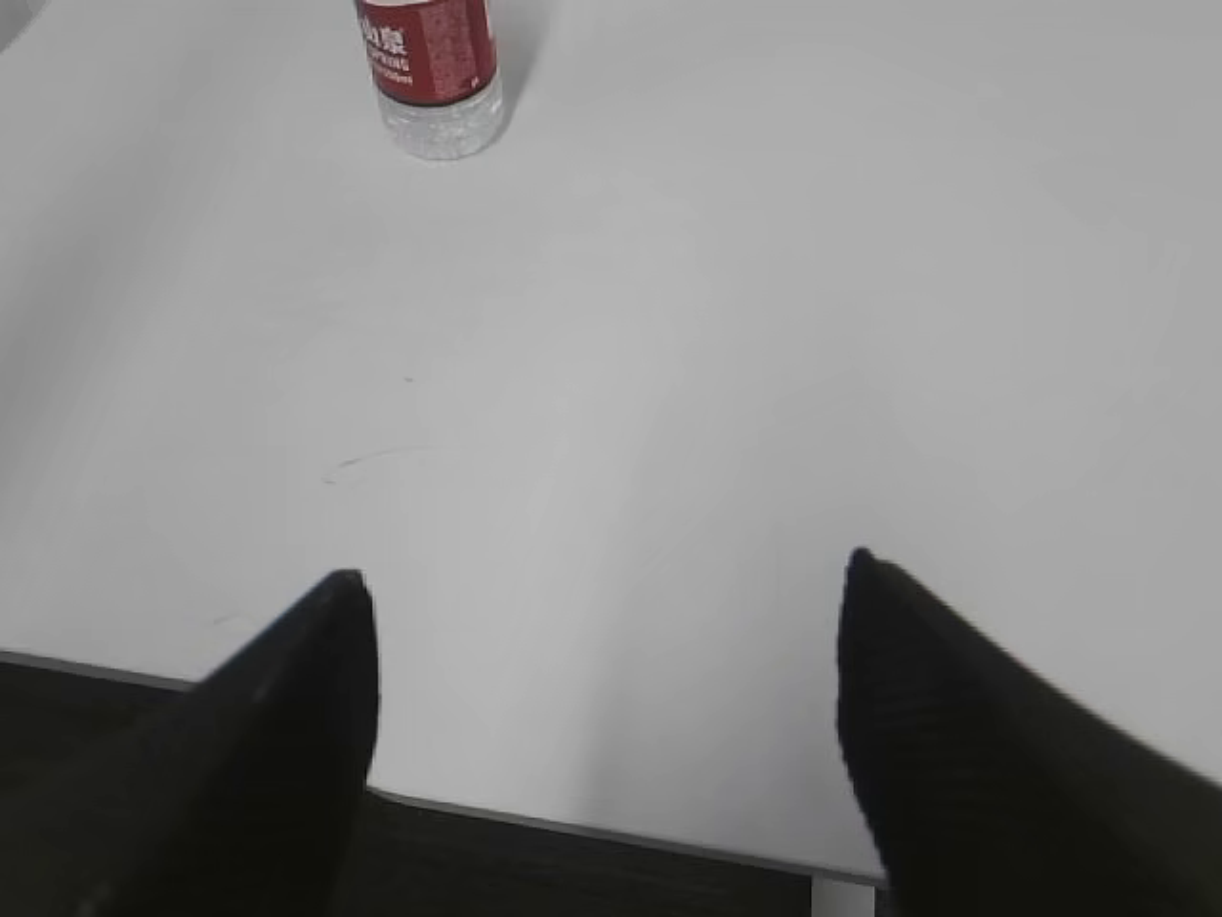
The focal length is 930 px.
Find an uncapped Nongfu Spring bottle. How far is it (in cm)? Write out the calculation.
Location: (432, 67)
Opposite edges: (373, 85), (499, 66)
Size in pixels = sqrt((499 - 373)**2 + (85 - 66)**2) = 127 px
Physical size ~ 6.0 cm
Depth = focal length * physical size / size in pixels = 930 * 6.0 / 127 = 43.9 cm
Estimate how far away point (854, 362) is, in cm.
40.2
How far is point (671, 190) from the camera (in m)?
0.461
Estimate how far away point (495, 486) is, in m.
0.372
